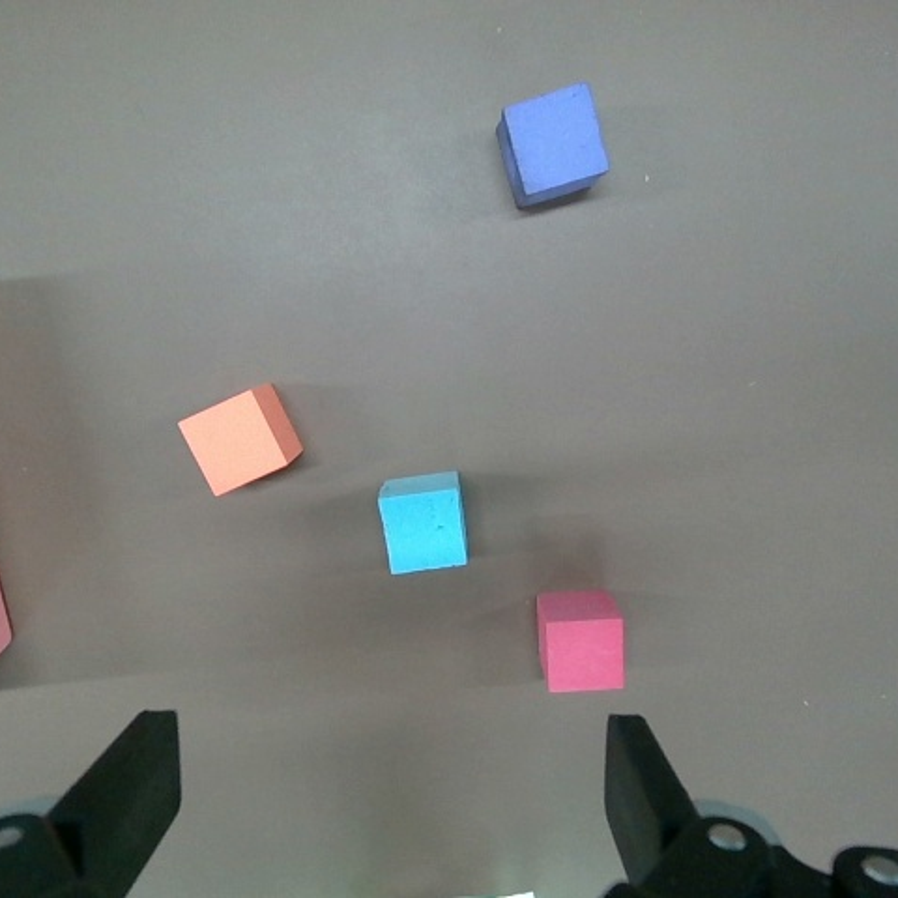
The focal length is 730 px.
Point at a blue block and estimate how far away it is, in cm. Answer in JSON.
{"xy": [550, 135], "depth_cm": 48.2}
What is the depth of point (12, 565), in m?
0.603
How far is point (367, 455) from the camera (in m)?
0.584
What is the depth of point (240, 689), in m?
0.625
